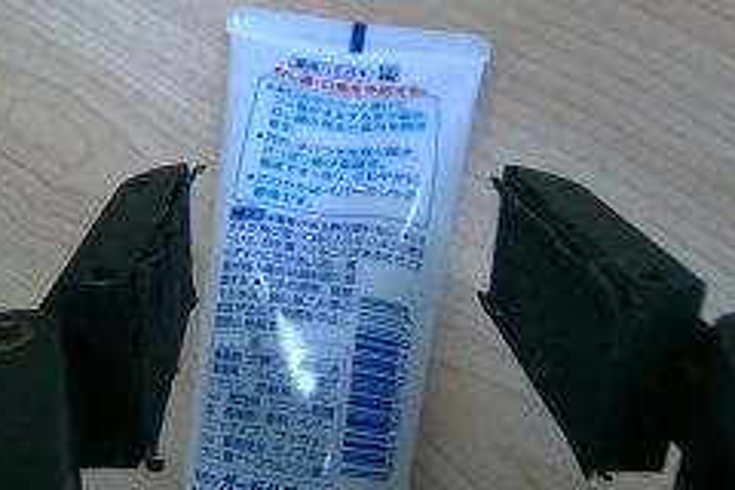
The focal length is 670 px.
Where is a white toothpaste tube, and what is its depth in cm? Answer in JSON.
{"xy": [353, 93], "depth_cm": 15.2}
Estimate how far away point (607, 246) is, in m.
0.08
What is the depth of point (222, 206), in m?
0.14
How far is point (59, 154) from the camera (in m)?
0.16
